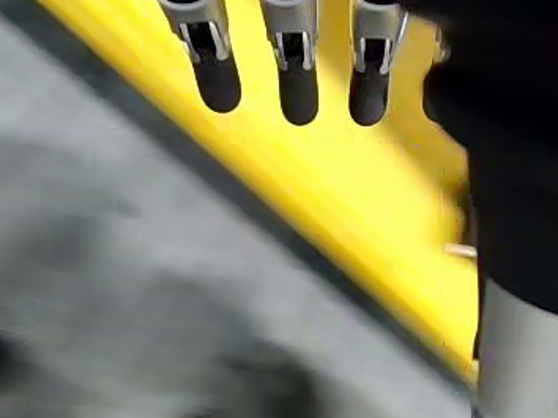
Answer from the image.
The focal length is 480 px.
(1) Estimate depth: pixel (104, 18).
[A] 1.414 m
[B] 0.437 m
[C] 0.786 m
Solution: B
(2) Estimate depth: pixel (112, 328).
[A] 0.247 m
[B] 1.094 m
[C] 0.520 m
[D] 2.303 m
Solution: C
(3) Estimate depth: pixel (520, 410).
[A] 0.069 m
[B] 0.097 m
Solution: B
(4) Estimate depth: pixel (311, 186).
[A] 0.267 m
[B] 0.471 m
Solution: B
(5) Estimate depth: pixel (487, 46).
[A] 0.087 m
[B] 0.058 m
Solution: B
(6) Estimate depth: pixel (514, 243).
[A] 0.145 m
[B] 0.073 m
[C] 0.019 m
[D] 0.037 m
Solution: B
